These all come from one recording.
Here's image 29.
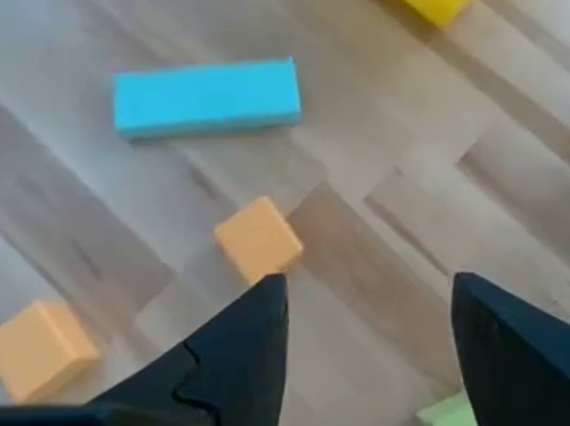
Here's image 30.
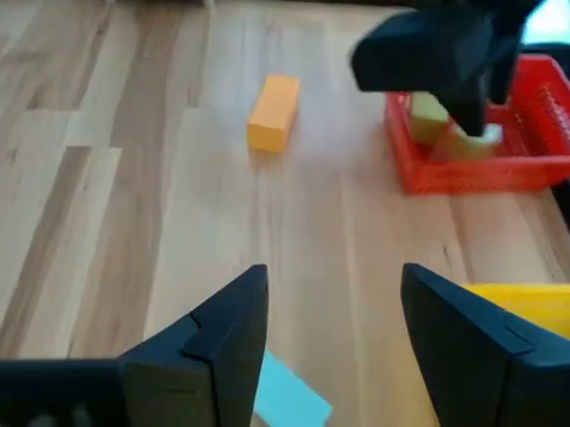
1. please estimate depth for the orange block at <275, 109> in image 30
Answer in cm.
30.6
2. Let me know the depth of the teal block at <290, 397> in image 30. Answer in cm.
21.6
